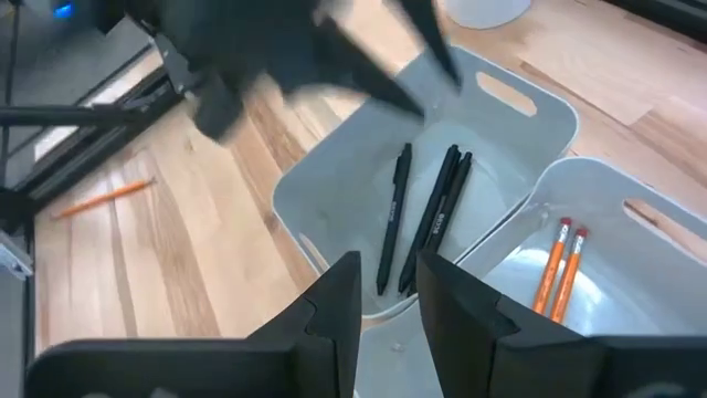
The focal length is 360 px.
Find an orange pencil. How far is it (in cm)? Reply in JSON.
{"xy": [566, 221], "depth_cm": 26.2}
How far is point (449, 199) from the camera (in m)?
0.30
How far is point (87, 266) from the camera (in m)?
0.45
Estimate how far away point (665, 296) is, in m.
0.23
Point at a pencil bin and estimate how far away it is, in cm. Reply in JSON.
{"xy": [506, 122], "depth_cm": 29.0}
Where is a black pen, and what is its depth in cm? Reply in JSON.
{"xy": [401, 175], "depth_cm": 33.2}
